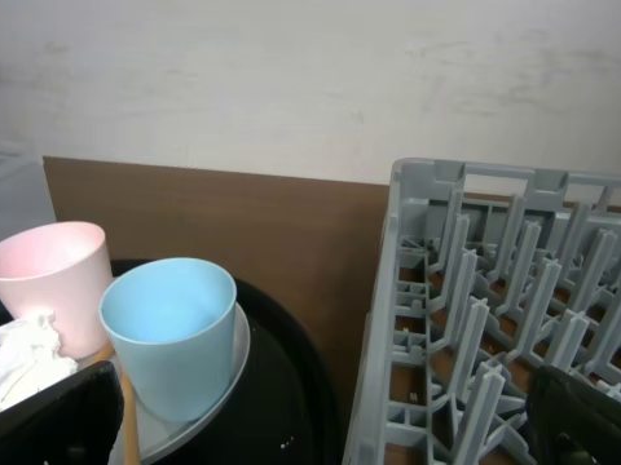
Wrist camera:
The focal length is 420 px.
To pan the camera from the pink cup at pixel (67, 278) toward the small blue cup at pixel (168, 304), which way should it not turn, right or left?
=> Left.
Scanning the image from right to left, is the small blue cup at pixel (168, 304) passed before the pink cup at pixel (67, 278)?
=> Yes.
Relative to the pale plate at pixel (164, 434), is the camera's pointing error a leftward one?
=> No.
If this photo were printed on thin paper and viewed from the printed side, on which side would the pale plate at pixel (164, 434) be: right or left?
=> Left.
